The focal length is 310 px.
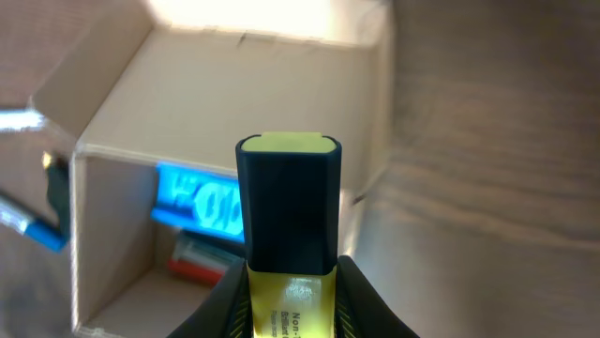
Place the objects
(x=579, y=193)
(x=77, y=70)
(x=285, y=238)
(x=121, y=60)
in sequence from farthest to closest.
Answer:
(x=579, y=193), (x=121, y=60), (x=77, y=70), (x=285, y=238)

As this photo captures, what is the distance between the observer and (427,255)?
0.935 feet

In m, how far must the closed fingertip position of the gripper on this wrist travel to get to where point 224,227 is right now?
0.19

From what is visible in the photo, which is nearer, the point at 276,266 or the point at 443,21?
the point at 276,266

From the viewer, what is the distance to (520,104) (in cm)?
25.3

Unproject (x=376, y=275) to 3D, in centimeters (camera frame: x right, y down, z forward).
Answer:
(7.7, 10.5, 29.4)

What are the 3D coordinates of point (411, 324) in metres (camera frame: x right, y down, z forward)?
(0.113, 0.155, 0.299)

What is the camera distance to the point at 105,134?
0.20 metres

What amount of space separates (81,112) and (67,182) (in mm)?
137

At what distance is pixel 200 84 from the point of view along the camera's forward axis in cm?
22.5

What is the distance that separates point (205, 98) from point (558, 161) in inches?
11.59

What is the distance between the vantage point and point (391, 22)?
0.25 meters

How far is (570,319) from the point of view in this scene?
279mm

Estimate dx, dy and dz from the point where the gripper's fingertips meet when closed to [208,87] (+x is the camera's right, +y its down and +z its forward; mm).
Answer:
(-65, -93, 128)

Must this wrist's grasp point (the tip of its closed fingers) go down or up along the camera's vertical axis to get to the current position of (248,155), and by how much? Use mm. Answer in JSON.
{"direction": "up", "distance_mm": 38}

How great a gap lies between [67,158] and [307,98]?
0.859ft

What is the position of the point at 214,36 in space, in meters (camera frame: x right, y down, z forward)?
(-0.069, -0.109, 0.250)

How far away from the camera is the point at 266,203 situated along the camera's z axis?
7.5 cm

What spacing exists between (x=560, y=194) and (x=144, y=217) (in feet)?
1.22

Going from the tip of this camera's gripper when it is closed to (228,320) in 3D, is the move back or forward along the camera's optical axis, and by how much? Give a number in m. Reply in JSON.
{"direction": "back", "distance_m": 0.032}

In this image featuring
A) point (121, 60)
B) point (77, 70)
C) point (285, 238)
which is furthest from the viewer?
point (121, 60)

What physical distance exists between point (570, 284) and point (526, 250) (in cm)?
5.0

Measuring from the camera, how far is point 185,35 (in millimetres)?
252

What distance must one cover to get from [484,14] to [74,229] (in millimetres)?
350

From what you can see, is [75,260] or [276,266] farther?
[75,260]

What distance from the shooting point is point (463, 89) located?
256mm
